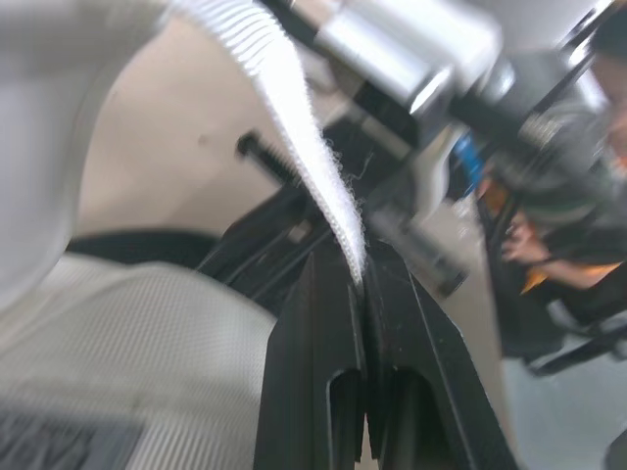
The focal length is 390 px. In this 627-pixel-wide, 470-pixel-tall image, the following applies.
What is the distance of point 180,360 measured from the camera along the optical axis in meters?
0.084

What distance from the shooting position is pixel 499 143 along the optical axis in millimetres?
105

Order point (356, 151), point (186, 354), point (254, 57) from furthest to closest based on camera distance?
point (356, 151)
point (186, 354)
point (254, 57)

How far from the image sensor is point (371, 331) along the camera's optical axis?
0.065m

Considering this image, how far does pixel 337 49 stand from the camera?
0.104 meters

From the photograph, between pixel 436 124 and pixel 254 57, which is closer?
pixel 254 57

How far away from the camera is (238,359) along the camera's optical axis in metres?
0.093

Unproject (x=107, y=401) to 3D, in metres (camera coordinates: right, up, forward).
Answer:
(-0.038, -0.030, 0.069)

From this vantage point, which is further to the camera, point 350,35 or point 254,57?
point 350,35

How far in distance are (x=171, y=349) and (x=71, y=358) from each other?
1.9cm

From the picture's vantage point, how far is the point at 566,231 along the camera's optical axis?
0.897 ft

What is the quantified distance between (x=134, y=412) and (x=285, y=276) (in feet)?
0.218

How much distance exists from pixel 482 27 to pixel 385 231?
0.073 meters

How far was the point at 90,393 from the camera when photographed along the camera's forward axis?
6.9 cm

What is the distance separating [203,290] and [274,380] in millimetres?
55

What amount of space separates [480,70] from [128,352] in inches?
4.19

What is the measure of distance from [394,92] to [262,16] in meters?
0.047

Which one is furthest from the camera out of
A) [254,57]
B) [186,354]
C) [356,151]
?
[356,151]

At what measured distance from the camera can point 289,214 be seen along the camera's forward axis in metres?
0.141

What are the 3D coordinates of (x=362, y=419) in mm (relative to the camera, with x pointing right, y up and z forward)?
(8, -31, 64)

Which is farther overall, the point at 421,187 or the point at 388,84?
the point at 421,187

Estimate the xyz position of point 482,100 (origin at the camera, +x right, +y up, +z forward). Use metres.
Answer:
(0.045, 0.037, 0.103)

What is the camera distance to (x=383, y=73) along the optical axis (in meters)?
0.099
